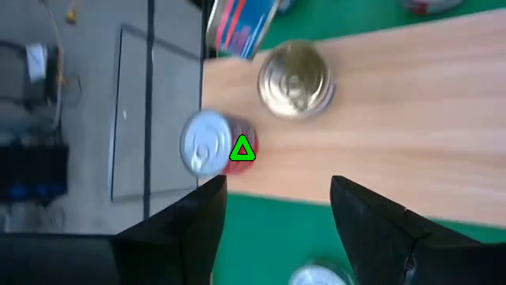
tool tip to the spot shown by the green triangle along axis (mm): 194
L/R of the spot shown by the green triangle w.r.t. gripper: left
